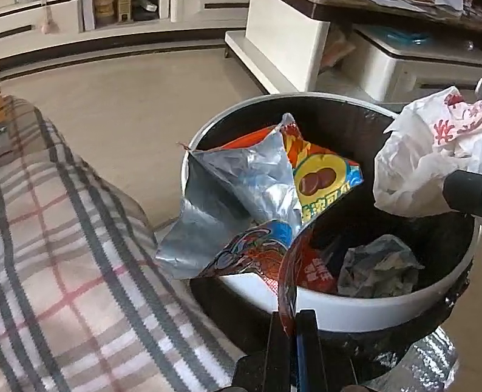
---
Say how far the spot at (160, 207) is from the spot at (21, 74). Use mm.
approximately 1106 mm

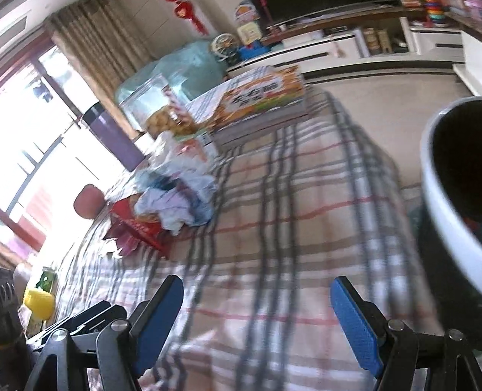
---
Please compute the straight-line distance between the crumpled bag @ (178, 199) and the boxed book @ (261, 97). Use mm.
approximately 213 mm

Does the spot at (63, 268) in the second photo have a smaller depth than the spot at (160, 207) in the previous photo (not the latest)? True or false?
true

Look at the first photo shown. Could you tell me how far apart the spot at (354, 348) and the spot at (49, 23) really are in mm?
approximately 1700 mm

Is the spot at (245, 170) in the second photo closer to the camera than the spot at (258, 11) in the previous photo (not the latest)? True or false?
true

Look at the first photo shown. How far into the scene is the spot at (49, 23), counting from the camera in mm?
approximately 1353 mm

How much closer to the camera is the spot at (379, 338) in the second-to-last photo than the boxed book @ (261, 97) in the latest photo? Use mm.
150 mm

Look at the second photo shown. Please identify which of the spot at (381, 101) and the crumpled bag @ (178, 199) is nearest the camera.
the crumpled bag @ (178, 199)

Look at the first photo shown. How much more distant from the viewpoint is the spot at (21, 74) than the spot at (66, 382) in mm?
approximately 1273 mm

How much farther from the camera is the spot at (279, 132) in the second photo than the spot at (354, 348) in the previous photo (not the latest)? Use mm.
95 mm

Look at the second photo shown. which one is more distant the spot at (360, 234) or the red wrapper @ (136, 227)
the red wrapper @ (136, 227)

